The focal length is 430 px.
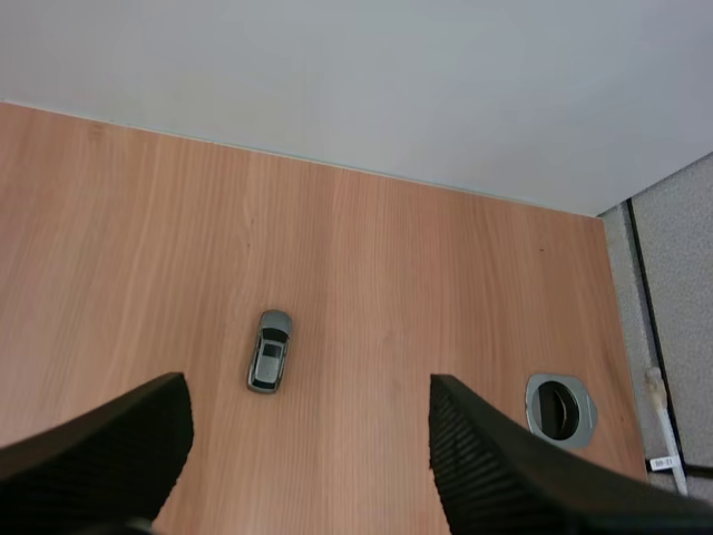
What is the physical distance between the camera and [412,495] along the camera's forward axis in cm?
35.9

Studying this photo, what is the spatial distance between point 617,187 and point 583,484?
1.560 feet

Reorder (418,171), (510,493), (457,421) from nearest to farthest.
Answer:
(510,493) < (457,421) < (418,171)

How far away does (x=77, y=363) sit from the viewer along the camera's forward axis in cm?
31.7

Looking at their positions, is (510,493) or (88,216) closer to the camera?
(510,493)

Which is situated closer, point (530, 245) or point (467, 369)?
point (467, 369)

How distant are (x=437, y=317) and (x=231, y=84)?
0.27 meters

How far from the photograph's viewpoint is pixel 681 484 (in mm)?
411

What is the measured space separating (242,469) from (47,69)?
33.4cm

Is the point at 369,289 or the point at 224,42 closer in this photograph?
the point at 224,42

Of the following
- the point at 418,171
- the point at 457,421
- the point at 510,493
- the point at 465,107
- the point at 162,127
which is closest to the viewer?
the point at 510,493

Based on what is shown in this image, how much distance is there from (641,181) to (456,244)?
0.655 feet

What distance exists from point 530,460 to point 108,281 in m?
0.35

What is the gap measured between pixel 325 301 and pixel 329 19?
22.1cm

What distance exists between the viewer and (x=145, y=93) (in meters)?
0.34

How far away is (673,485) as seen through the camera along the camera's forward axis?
1.379ft

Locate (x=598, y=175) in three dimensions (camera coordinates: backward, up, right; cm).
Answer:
(-43.2, 9.7, 24.1)

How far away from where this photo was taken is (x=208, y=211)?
0.38 metres

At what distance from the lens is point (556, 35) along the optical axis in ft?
0.89

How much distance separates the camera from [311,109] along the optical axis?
1.158 feet

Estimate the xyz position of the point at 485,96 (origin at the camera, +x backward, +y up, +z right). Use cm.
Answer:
(-33.0, 13.5, 9.7)

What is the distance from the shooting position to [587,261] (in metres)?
0.49

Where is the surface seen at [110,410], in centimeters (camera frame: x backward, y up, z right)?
(-8.6, -2.8, -5.0)
